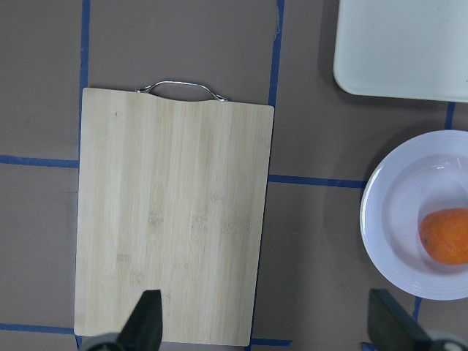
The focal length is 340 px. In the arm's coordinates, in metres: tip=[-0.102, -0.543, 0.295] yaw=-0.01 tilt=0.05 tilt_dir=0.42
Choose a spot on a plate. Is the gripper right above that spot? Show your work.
Plate: pixel (421, 178)
Going straight down, the gripper lands at: (237, 200)
Offset right in the picture ≈ 0.242 m
Offset up in the picture ≈ 0.024 m
Picture right, in the arm's axes = (cos(yaw), sin(yaw)) = (cos(-0.01), sin(-0.01)) = (1.000, -0.010)
Picture up, in the arm's axes = (-sin(yaw), cos(yaw)) = (0.010, 1.000)
Move = offset right · picture right + offset up · picture up = 0.242 · (1.000, -0.010) + 0.024 · (0.010, 1.000) = (0.242, 0.022) m
New position = tip + move = (-0.102, -0.543) + (0.242, 0.022) = (0.140, -0.521) m
Distance to move = √(0.242² + 0.022²) = 0.243 m
Lined up (within 0.02 m)? 0.243 ≥ 0.02, so no
